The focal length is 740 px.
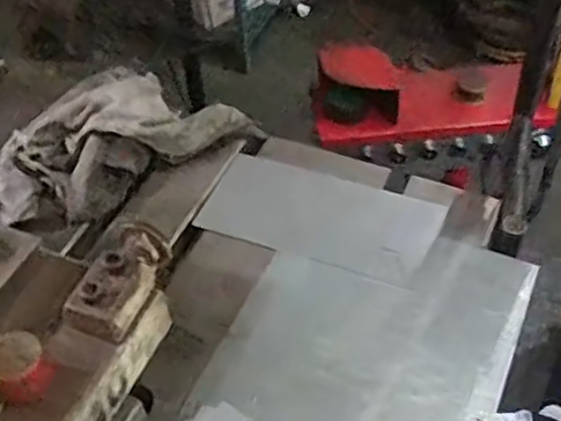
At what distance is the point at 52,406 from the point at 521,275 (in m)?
0.461

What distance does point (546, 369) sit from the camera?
186.1 centimetres

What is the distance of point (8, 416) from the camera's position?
0.534 m

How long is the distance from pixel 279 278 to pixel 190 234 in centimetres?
10.8

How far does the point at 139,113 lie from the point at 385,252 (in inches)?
12.68

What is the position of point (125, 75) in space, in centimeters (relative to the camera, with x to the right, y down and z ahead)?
(-19.1, -16.6, 92.9)

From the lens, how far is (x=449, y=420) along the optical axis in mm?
658

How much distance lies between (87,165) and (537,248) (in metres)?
1.427

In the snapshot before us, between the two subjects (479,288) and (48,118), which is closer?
(479,288)

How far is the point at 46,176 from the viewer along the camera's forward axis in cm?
84.4

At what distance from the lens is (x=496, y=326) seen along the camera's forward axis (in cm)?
71.6

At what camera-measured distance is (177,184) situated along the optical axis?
0.855 metres

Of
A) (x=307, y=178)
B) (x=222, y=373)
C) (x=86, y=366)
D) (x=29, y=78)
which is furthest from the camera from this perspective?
(x=29, y=78)

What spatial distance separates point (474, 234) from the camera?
0.806 metres

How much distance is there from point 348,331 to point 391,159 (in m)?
0.680

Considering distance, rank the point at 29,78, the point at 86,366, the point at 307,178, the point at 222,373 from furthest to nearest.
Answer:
the point at 29,78
the point at 307,178
the point at 222,373
the point at 86,366

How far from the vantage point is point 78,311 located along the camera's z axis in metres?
0.556

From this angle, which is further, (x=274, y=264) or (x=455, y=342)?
(x=274, y=264)

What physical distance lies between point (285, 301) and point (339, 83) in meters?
0.591

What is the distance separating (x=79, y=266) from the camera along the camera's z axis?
0.634m

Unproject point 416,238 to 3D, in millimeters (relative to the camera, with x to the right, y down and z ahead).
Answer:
(148, 31, 800)

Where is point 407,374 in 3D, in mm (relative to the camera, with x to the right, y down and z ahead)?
(118, 152, 688)

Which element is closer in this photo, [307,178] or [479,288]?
[479,288]
